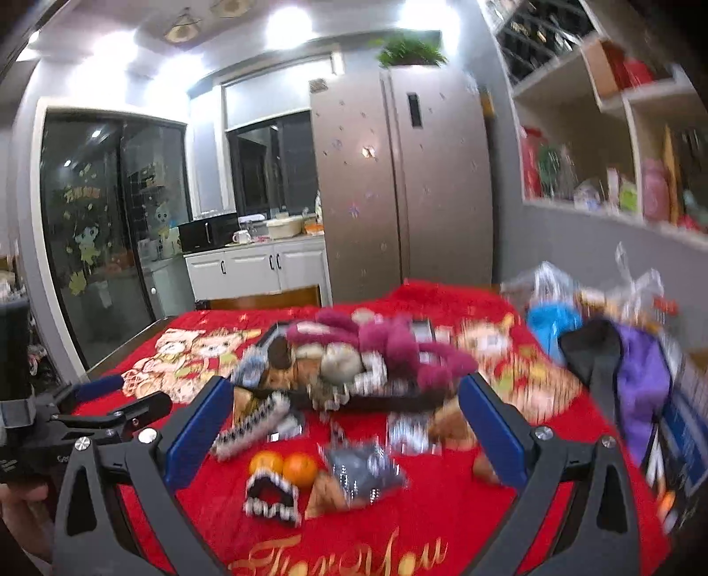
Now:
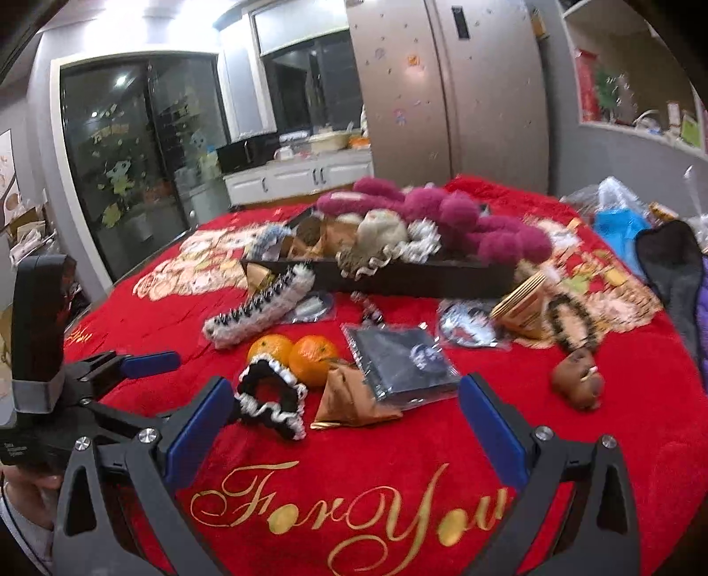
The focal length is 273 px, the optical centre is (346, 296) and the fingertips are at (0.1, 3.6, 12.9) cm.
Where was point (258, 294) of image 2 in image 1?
[246, 417]
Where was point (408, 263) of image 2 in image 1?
[363, 397]
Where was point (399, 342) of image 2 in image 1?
[361, 457]
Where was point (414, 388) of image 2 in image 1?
[373, 487]
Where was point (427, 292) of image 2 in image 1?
[378, 408]
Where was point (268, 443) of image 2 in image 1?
[277, 528]
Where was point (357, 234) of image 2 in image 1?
[321, 366]
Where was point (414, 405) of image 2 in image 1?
[373, 497]
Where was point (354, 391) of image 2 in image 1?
[333, 494]
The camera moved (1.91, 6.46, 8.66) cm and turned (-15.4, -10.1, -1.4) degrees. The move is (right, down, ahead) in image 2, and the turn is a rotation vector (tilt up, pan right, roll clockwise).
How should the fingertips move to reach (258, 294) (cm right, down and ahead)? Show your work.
Same point in image 1: (246, 417)
Lens distortion: too large to triangulate
Estimated depth ≈ 29.1 cm
Right of the camera ≈ -9.7 cm
Down from the camera ≈ -0.2 cm
Offset = (right, down, depth) − fingertips = (-9.7, -0.2, 29.1) − (0.1, 3.6, 12.9) = (-9.8, -3.8, 16.2) cm
Would closing now pinch that exact spot? no
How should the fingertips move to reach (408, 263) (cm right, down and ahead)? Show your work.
Same point in image 1: (363, 397)
Lens distortion: too large to triangulate
Estimated depth ≈ 24.7 cm
Right of the camera ≈ 5.8 cm
Down from the camera ≈ -3.0 cm
Offset = (right, down, depth) − fingertips = (5.8, -3.0, 24.7) − (0.1, 3.6, 12.9) = (5.7, -6.6, 11.8) cm
Would closing now pinch that exact spot? no
